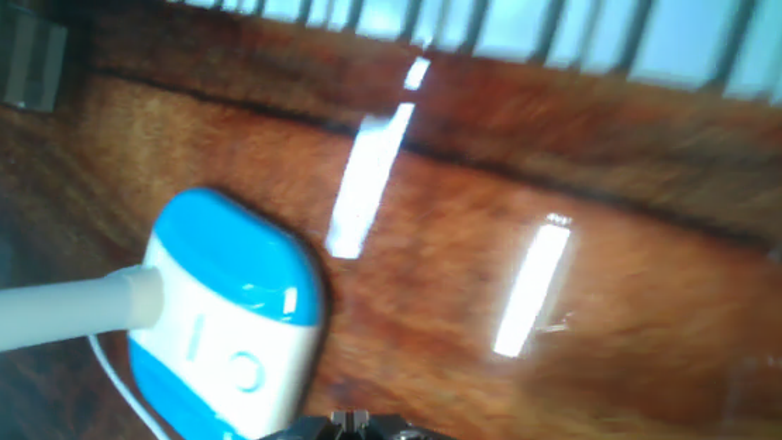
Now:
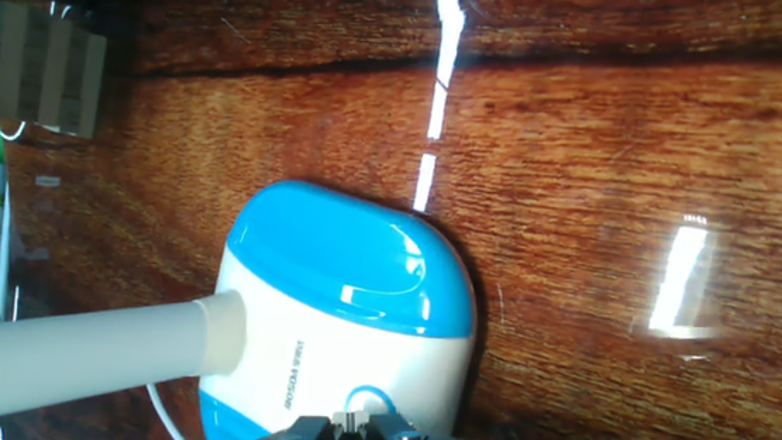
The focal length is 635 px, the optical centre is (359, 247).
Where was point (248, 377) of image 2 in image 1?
[164, 333]
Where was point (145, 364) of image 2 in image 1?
[86, 325]
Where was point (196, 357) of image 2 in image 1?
[124, 317]
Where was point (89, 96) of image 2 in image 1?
[50, 77]
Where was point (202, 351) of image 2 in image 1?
[128, 313]
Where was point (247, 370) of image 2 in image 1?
[164, 329]
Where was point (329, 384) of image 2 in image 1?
[219, 347]
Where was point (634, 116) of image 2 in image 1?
[431, 194]
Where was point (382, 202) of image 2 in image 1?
[269, 218]
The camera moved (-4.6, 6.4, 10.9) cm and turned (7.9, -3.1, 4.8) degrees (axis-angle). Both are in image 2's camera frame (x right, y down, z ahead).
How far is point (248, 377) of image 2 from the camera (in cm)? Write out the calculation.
Same point in image 1: (164, 333)
Lens distortion: small
With the camera's turn undone = (164, 333) rotated by (-7.9, 3.1, -4.8) degrees = (207, 437)
Disparity in y = 437 - 377 = 60 px
Pixels from centre = 437 - 247 = 190 px
Depth = (focal length * move down - pixels from centre * move ahead) / disparity = (635 * 6.4 - 190 * 10.9) / 60 = (4064 - 2071) / 60 = 1993 / 60 = 33.2 cm
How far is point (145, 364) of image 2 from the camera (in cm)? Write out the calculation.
Same point in image 1: (86, 325)
Lens distortion: small
With the camera's turn undone = (86, 325) rotated by (-7.9, 3.1, -4.8) degrees = (130, 435)
Disparity in y = 435 - 364 = 71 px
Pixels from centre = 435 - 247 = 188 px
Depth = (focal length * move down - pixels from centre * move ahead) / disparity = (635 * 6.4 - 188 * 10.9) / 71 = (4064 - 2049.2) / 71 = 2014.8 / 71 = 28.4 cm
